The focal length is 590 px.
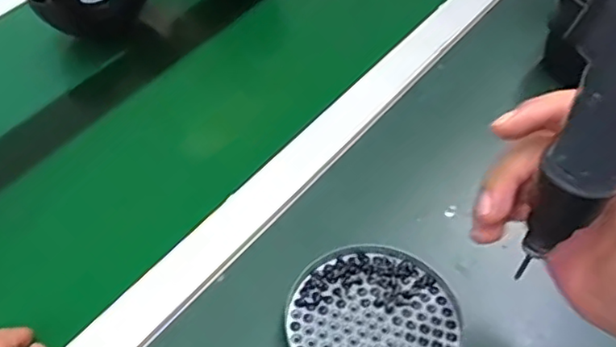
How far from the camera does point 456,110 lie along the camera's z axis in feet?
2.032

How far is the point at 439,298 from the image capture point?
41.4cm

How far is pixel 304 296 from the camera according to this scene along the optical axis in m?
0.414

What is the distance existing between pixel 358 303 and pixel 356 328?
0.060ft

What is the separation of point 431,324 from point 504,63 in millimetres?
314

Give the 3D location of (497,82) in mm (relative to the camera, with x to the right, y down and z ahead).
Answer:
(186, -90, 614)

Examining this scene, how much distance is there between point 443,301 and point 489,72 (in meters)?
0.286

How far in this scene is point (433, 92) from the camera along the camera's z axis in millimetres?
611

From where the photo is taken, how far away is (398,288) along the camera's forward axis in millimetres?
420

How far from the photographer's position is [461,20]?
0.674 meters

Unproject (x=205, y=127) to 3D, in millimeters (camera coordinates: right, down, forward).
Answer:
(-189, -84, 1063)

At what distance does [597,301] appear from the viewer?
318mm

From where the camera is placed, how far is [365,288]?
419 millimetres

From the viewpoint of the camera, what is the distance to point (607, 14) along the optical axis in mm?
208

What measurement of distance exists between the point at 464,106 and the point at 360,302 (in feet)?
0.940

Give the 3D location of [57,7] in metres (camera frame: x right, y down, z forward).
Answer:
(-0.257, -0.170, 0.589)
